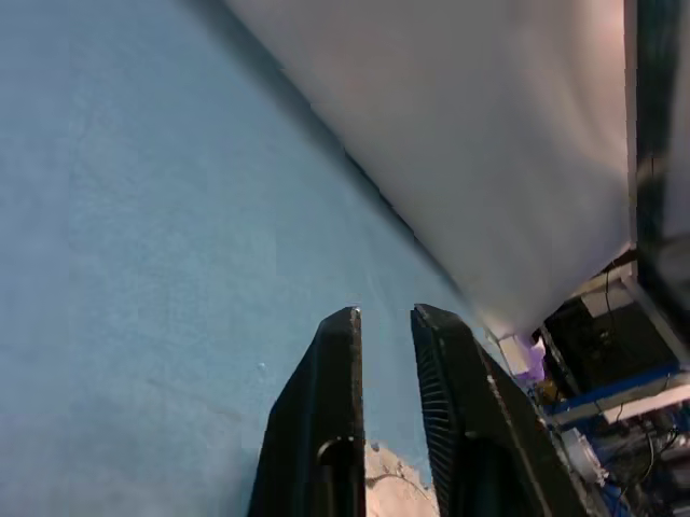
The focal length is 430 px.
### Of the point at (180, 240) and the point at (176, 55), which lies nearer to the camera? Reply in plain English.
Looks like the point at (180, 240).

### What depth does the camera see the point at (349, 154) at, in mm? Reply in plain English.
Its depth is about 561 mm.

### depth from camera for the point at (149, 83)
Use mm. Reply in plain English.
Maybe 250 mm.

### Could you estimate how far the point at (159, 372) is from the camera, in mm? Reply in plain English.
The depth is 160 mm.

### Pick the nearer of the point at (63, 184) and the point at (263, 329). Reply in plain English.
The nearer one is the point at (63, 184).

